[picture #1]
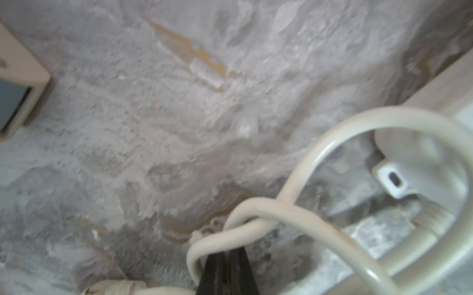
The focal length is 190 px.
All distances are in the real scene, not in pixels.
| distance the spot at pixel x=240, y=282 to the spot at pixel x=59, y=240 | 120 mm |
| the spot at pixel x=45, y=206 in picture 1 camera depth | 111 mm |
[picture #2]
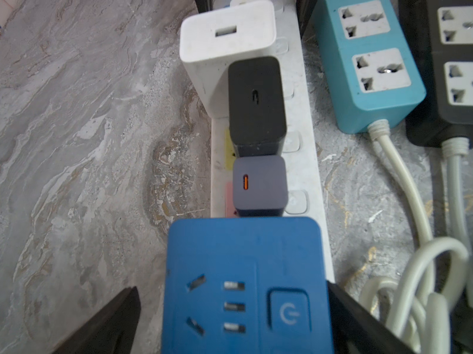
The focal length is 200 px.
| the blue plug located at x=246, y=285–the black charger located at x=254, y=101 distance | 82 mm |
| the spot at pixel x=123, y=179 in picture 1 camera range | 104 mm |
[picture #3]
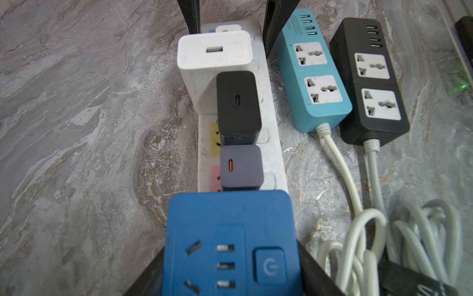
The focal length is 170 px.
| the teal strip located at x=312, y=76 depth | 184 mm |
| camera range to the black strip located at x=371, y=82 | 181 mm |
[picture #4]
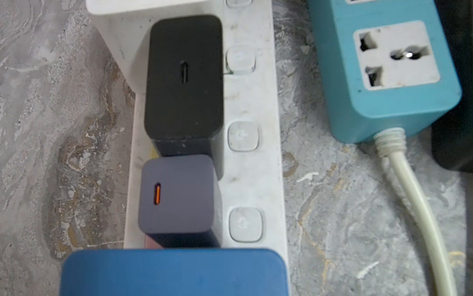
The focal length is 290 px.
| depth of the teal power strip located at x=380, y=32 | 178 mm |
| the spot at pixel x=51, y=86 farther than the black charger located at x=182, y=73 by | 86 mm |
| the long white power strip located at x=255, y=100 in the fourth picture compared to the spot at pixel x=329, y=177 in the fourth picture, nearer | the long white power strip located at x=255, y=100 in the fourth picture |
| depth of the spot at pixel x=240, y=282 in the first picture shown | 67 mm |
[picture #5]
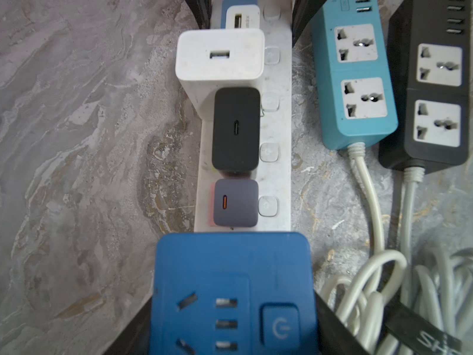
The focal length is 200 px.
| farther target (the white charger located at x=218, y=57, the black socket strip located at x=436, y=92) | the black socket strip |
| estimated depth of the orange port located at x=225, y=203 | 125 mm |
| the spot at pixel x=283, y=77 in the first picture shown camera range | 93 mm |
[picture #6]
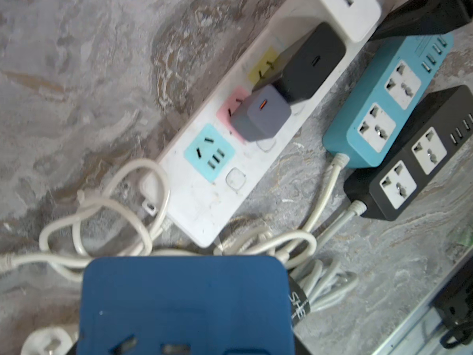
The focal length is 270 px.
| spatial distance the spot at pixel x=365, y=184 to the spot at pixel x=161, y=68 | 223 mm |
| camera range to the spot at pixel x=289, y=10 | 216 mm |
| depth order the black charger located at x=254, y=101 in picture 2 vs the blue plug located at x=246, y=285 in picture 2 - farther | the black charger |
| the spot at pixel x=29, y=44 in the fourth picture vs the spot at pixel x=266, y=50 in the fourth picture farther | the spot at pixel x=29, y=44 in the fourth picture |
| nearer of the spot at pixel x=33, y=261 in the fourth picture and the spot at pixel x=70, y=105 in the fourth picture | the spot at pixel x=33, y=261 in the fourth picture |
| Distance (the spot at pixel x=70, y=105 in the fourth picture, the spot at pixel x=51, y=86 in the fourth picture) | 24 mm |
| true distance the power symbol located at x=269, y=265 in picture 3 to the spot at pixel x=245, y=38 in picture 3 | 143 mm |
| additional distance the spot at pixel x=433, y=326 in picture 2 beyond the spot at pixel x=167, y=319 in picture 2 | 28 mm |
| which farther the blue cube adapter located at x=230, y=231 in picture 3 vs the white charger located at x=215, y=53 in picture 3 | the white charger |
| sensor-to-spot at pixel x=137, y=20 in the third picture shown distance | 263 mm |
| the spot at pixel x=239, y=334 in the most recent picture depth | 67 mm |
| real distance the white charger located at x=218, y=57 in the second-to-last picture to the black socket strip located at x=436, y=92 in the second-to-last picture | 183 mm |
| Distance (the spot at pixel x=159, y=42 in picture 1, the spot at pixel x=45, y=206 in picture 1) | 117 mm |
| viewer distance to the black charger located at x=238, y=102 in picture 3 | 115 mm |
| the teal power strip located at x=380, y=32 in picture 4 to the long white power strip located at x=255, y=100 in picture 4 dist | 76 mm |
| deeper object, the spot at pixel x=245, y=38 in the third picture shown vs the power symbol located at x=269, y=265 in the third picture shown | the spot at pixel x=245, y=38 in the third picture shown |
